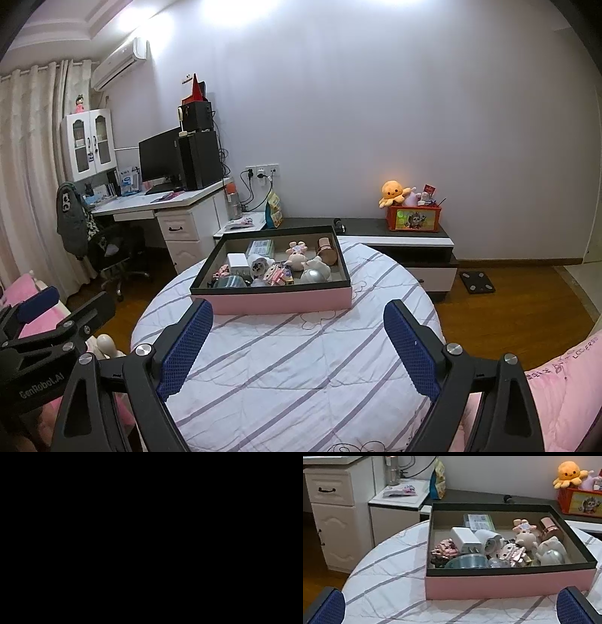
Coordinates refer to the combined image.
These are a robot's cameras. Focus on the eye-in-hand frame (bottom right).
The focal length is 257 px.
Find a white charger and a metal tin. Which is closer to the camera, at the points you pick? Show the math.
White charger: at (462, 540), depth: about 44.1 cm
Metal tin: at (464, 561), depth: about 38.4 cm
Depths: 38.4 < 44.1
Answer: metal tin
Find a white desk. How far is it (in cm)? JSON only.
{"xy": [321, 462], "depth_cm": 115.7}
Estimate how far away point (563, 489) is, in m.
1.399
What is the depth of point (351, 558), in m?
1.412
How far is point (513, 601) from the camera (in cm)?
37.2
